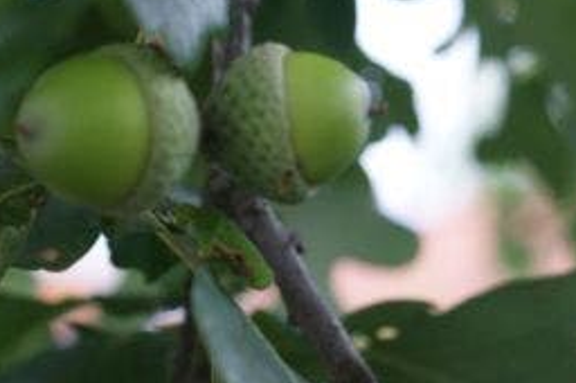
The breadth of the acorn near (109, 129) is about 20 millimetres.
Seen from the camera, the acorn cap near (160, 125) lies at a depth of 345 millimetres.
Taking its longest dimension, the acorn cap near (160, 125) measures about 18 millimetres.
